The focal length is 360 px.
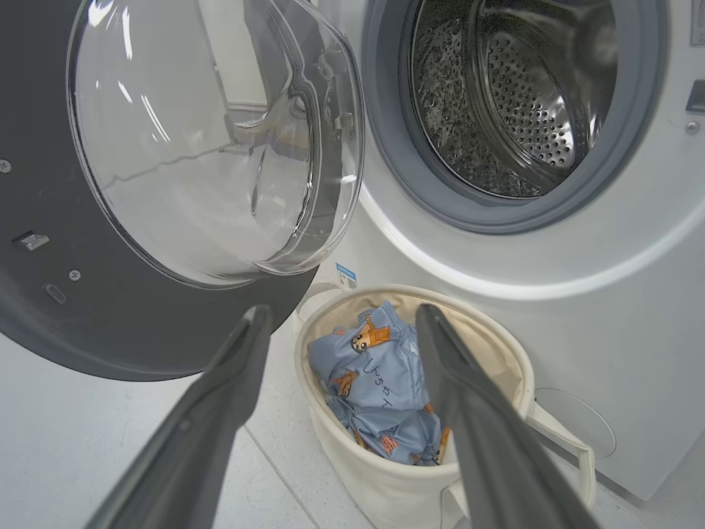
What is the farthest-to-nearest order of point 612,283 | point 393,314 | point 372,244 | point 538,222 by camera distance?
point 372,244
point 393,314
point 538,222
point 612,283

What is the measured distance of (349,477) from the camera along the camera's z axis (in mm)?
448

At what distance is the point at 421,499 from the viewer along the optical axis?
1.178 ft

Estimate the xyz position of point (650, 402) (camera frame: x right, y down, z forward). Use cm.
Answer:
(31.4, 14.6, 37.9)

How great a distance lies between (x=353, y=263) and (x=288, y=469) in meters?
0.38

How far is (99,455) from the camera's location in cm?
63.9

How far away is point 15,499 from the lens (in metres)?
0.58

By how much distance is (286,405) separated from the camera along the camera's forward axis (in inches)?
26.56

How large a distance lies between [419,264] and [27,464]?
2.660 feet

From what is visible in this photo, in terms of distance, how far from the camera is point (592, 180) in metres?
0.34

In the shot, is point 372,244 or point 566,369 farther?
point 372,244

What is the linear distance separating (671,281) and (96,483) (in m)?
0.84

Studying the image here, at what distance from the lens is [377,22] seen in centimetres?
44.5

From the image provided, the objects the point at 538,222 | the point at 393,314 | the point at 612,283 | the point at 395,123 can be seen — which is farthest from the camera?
the point at 395,123

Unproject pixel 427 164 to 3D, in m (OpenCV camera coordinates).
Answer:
(0.115, -0.156, 0.562)

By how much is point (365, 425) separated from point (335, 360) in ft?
0.27

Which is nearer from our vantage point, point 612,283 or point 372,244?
point 612,283

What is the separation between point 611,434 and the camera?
1.426 ft

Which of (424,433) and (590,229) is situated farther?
(424,433)

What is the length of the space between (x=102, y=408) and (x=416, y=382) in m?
0.70

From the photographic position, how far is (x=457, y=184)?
0.54m

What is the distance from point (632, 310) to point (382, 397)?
0.27 metres

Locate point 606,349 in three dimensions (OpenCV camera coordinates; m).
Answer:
(0.275, 0.092, 0.392)
